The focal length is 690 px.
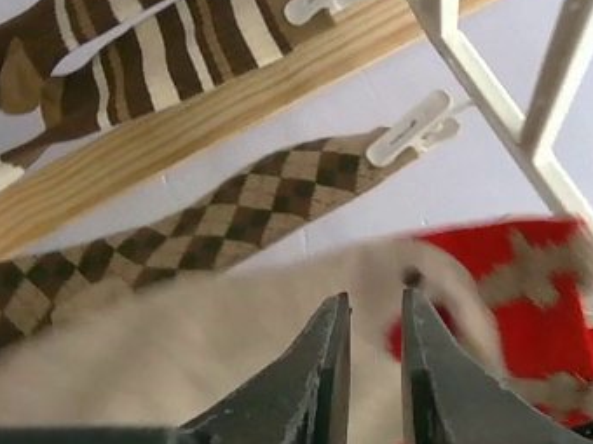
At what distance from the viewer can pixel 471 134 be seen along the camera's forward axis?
1.996ft

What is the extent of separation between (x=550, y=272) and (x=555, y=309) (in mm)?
12

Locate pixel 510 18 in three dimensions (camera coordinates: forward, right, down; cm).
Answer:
(59.0, 19.0, -18.2)

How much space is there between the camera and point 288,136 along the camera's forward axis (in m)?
0.643

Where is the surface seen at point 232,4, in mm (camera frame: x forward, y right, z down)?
(394, -35, -123)

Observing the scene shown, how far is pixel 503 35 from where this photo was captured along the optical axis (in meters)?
0.591

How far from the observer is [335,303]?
0.136 meters

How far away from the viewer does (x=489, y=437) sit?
7.3 cm

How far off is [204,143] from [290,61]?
8.8cm

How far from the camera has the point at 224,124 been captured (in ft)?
1.697

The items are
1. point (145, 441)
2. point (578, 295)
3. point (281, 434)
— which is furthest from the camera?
point (578, 295)

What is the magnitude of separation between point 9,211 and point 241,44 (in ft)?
0.857

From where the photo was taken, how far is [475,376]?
94 mm

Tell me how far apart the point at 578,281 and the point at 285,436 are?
0.167 meters

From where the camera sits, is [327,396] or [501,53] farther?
[501,53]

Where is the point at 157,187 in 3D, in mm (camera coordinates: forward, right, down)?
(674, -130, -33)

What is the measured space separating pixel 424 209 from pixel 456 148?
0.063m

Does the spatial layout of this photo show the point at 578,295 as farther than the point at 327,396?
Yes

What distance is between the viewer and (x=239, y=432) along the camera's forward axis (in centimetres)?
7.8

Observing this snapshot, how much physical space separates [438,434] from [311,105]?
0.576 metres

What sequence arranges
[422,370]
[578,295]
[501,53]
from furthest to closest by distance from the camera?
[501,53] → [578,295] → [422,370]

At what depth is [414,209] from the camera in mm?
623
